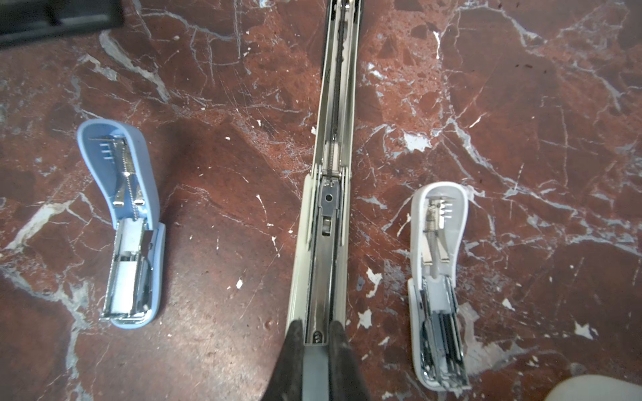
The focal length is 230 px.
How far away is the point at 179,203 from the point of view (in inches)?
6.16

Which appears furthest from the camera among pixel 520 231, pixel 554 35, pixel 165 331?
pixel 554 35

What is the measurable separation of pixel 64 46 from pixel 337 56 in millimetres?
219

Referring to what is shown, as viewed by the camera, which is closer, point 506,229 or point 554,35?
point 506,229

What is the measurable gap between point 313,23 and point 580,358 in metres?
0.295

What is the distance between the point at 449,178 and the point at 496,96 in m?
0.083

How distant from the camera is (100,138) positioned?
0.121 meters

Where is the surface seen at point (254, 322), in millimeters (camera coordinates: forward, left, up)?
(141, 36, -71)

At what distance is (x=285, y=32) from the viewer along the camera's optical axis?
0.191 meters

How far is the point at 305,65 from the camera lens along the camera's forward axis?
18.5 cm

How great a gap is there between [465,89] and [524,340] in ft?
0.571

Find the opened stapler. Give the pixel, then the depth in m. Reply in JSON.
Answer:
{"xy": [326, 243], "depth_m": 0.127}

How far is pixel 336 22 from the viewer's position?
16.3 cm

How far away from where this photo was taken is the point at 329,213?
0.429 feet

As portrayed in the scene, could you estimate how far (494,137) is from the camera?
176 millimetres

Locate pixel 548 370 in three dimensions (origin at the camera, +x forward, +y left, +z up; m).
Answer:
(0.140, -0.147, -0.098)

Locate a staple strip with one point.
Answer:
(315, 368)

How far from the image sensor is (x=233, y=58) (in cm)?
18.4

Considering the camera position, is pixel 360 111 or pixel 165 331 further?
pixel 360 111
